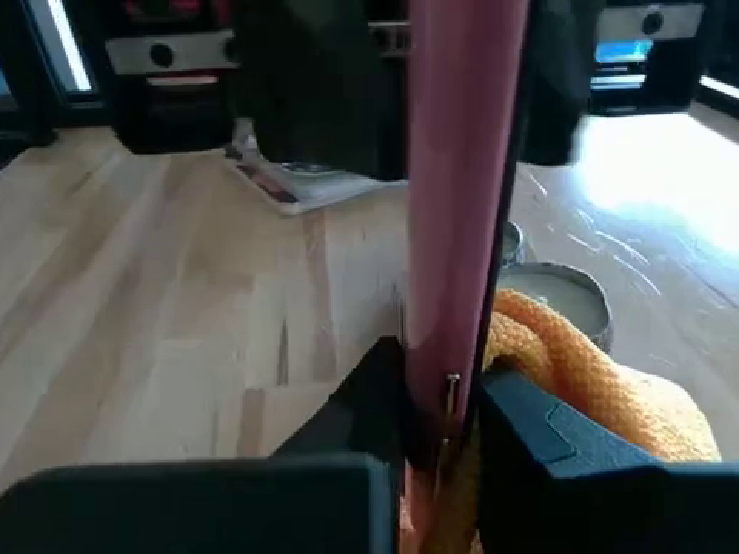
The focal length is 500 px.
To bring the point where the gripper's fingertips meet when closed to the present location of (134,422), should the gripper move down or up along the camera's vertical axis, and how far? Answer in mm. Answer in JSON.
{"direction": "down", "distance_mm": 43}

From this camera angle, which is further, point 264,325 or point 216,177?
point 216,177

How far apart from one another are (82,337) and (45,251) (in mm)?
105

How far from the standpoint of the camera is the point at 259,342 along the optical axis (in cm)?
25.2

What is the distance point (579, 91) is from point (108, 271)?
30.2 centimetres

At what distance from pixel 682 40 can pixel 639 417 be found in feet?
0.404

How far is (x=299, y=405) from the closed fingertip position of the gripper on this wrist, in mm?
125

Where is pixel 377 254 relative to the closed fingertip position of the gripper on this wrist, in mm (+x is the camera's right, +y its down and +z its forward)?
(-10, -33, 205)

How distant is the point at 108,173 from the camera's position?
42.9cm

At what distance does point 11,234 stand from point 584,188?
1.369 feet

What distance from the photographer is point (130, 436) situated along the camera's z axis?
0.686ft

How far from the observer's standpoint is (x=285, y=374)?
0.233 m

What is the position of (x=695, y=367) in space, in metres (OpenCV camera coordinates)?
(0.154, 0.043, 0.224)

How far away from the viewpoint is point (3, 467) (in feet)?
0.656

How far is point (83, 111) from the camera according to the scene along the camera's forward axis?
51.7 centimetres

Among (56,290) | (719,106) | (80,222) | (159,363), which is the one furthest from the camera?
(719,106)

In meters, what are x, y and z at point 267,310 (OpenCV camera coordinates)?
(-0.055, 0.018, 0.272)

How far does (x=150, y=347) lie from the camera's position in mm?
253

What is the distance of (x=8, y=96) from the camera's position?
0.527 meters

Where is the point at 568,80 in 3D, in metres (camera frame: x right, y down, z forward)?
(0.032, -0.031, 0.077)

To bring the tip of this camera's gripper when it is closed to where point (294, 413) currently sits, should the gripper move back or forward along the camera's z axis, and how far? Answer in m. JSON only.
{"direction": "forward", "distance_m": 0.106}

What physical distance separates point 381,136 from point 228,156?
15.67 inches

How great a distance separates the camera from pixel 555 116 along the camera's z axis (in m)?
0.080

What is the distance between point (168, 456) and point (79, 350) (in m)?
0.091

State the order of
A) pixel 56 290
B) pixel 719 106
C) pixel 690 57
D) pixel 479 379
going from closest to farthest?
pixel 479 379 → pixel 690 57 → pixel 56 290 → pixel 719 106

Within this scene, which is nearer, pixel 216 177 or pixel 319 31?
pixel 319 31

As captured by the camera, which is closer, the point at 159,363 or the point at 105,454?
the point at 105,454
